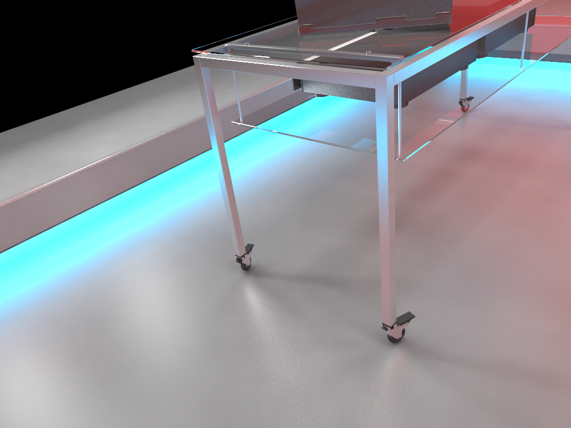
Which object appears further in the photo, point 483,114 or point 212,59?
point 483,114

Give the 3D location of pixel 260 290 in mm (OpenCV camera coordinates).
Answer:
(-74, 227, 1474)

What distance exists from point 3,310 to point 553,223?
176 centimetres

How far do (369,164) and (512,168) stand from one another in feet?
1.83

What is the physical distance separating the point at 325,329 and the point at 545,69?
2.42 m

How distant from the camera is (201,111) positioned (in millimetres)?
2205

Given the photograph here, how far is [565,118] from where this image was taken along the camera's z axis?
2.26m

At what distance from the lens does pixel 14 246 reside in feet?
6.16

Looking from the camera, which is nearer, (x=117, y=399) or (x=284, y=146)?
(x=117, y=399)

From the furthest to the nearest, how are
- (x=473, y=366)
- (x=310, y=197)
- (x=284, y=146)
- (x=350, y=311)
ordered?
1. (x=284, y=146)
2. (x=310, y=197)
3. (x=350, y=311)
4. (x=473, y=366)

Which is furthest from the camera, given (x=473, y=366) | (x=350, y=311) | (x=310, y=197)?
(x=310, y=197)

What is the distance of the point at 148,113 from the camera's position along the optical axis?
2266 millimetres

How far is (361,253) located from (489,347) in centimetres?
50

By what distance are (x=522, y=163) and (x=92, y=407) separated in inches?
67.8

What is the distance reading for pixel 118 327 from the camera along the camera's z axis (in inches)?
55.4

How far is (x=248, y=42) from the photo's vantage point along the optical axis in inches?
47.3

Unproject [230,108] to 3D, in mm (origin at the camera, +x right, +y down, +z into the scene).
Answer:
(-249, -476, 2241)

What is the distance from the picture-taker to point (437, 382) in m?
1.12

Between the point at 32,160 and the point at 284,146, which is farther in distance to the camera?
the point at 284,146

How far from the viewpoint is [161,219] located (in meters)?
1.92

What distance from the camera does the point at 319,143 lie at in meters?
2.37

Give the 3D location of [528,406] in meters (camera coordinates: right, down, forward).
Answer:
(0.51, 0.40, 1.04)

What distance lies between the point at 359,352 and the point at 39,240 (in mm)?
1330
